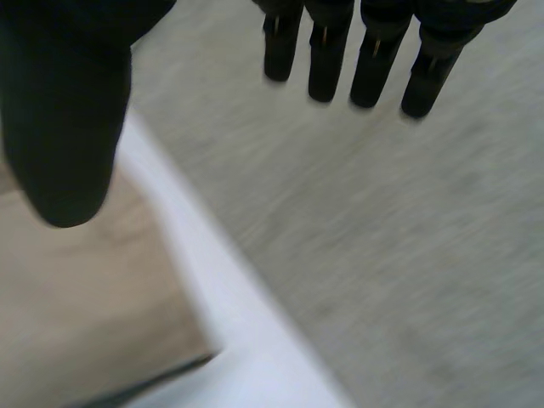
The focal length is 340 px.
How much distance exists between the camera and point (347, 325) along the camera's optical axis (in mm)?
581

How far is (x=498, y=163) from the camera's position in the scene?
514mm

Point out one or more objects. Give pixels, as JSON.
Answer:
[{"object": "shorts", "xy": [77, 315]}]

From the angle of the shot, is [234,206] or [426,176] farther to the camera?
[234,206]

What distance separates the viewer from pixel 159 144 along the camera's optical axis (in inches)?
31.25

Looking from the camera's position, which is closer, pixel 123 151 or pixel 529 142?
pixel 529 142

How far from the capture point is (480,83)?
53.4 centimetres

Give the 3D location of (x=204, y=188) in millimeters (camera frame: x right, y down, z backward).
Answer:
(-141, -28, -731)

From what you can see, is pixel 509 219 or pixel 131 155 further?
pixel 131 155

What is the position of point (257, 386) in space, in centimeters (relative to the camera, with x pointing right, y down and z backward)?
(-1.5, 23.7, -42.6)

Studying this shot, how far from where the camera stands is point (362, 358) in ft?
1.858

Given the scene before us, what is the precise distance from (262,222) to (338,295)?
20.0 cm

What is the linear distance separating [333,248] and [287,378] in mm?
228

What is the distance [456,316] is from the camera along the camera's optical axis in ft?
1.695

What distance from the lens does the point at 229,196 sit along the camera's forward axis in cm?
70.3

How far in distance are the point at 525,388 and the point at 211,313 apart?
46.1 cm

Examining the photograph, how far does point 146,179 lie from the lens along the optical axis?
0.630 metres

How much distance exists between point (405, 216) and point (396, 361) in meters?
0.239
